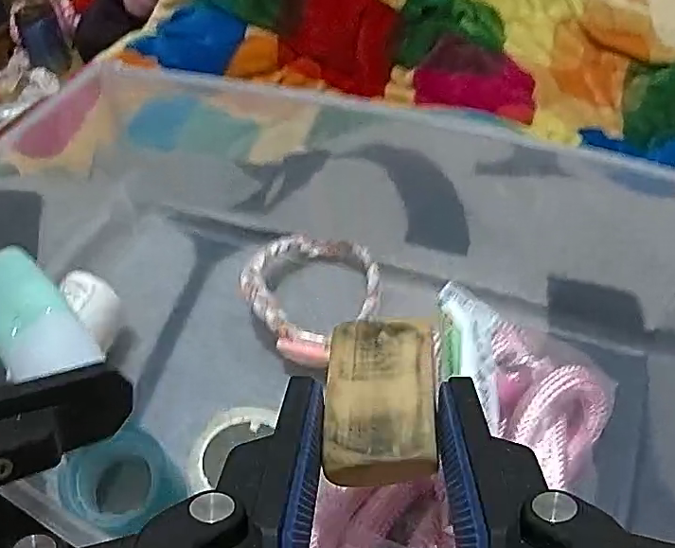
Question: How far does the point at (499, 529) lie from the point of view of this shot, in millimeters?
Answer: The depth of the point at (499, 529) is 77 millimeters.

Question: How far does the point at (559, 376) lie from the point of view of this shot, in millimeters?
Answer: The depth of the point at (559, 376) is 166 millimeters.

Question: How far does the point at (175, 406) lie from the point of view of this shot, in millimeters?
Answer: The depth of the point at (175, 406) is 202 millimeters.

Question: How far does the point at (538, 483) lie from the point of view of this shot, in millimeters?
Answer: The depth of the point at (538, 483) is 87 millimeters.

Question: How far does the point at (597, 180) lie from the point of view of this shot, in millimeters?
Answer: The depth of the point at (597, 180) is 171 millimeters.

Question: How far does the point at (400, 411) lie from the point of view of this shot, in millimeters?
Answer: The depth of the point at (400, 411) is 117 millimeters.

